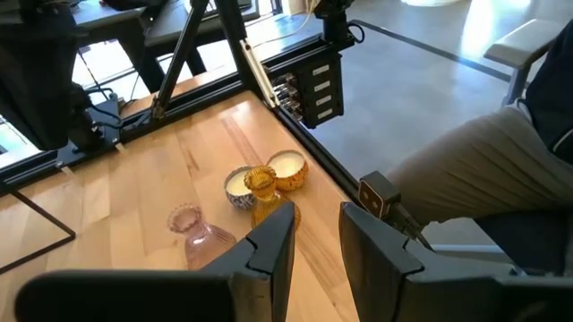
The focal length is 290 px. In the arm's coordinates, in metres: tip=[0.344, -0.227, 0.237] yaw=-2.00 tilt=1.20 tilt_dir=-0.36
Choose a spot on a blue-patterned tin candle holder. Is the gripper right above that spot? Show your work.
Blue-patterned tin candle holder: pixel (239, 195)
Going straight down, the gripper lands: below the image
Error right in the image: about -0.113 m
Error up in the image: about 0.199 m
Image right, in the arm's axes = (cos(yaw), sin(yaw)) = (cos(-2.00), sin(-2.00)) = (-0.416, -0.909)
Image up, in the arm's axes = (-sin(yaw), cos(yaw)) = (0.909, -0.416)
Move = error right * image right + error up * image up = -0.113 * (-0.416, -0.909) + 0.199 * (0.909, -0.416) = (0.228, 0.020) m
Goal = tip + move = (0.344, -0.227) + (0.228, 0.020) = (0.572, -0.207) m
Length of the move = sqrt(0.228^2 + 0.020^2) = 0.229 m
Lined up (within 0.02 m)? 0.229 >= 0.02, so no
